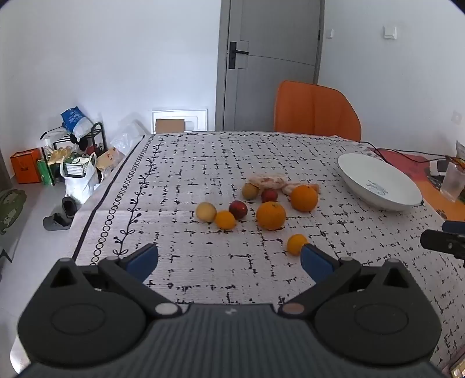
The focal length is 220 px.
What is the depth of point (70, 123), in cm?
125.7
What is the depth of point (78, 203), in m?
1.338
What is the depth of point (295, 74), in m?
1.508
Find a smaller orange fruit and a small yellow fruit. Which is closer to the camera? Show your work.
Smaller orange fruit: pixel (225, 219), depth ≈ 25.7 cm
Small yellow fruit: pixel (296, 242), depth ≈ 22.9 cm
Depths: 22.9 < 25.7
Answer: small yellow fruit
